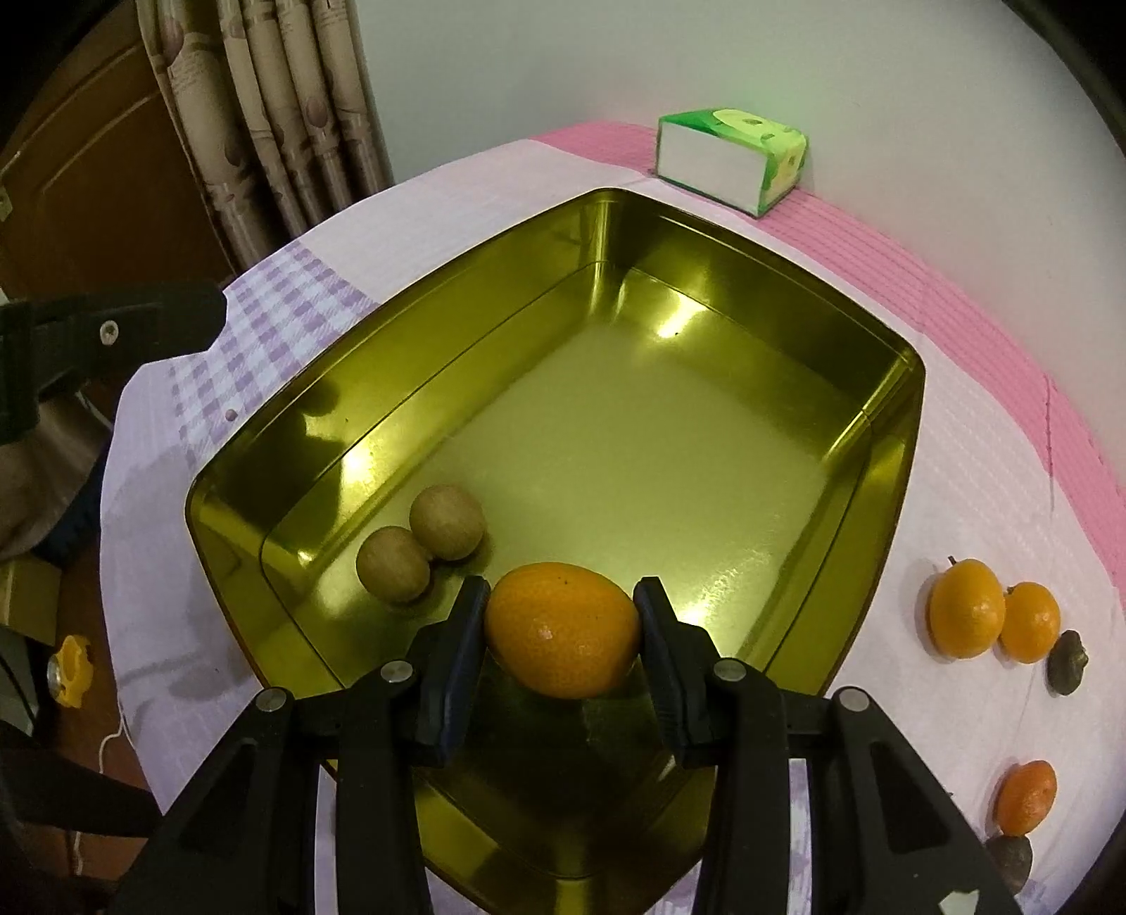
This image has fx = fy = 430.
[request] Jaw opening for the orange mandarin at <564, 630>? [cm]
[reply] My estimate is 3.8cm.
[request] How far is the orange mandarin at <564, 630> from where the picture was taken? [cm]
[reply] It's about 9.5cm away.
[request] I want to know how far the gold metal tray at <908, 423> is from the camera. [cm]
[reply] It's roughly 11.6cm from the lens.
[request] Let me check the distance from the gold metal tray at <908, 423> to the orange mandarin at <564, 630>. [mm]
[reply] It comes to 136mm.
